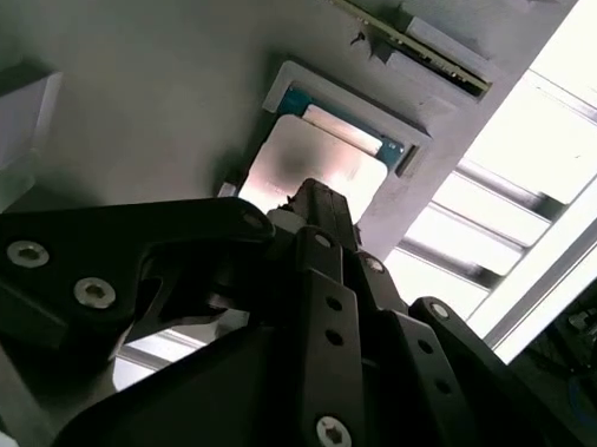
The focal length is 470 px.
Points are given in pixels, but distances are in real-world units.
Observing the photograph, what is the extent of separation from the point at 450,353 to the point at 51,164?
15.6 centimetres

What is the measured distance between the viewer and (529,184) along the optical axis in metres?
0.189

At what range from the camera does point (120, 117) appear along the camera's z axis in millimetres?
168

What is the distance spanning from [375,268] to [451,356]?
1.28 inches

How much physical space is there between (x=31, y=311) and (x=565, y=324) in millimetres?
1430

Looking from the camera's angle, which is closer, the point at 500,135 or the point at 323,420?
the point at 323,420

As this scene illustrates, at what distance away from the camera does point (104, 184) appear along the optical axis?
181 millimetres

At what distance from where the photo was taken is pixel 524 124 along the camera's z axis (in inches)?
6.95

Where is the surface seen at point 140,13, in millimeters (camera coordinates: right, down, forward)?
(-51, -69, 152)

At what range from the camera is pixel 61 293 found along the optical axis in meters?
0.071

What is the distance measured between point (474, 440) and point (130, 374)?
8.11 inches

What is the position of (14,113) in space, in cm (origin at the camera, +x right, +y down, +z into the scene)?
(-9.0, -3.5, 14.5)

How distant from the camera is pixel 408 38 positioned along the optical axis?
130mm

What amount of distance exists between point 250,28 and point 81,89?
0.209ft

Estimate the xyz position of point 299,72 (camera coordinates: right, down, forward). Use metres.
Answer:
(0.000, -0.048, 0.150)

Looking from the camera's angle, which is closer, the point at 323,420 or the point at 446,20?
the point at 323,420

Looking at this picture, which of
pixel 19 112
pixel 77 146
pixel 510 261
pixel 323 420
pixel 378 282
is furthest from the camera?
pixel 510 261

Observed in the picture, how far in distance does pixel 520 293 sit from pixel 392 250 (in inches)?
2.68

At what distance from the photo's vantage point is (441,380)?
0.289 feet

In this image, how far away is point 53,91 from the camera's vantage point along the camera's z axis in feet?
0.532

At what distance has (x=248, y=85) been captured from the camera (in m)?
0.163

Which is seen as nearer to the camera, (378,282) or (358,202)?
(378,282)

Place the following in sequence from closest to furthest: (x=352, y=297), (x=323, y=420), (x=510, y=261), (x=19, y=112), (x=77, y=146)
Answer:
(x=323, y=420) → (x=352, y=297) → (x=19, y=112) → (x=77, y=146) → (x=510, y=261)
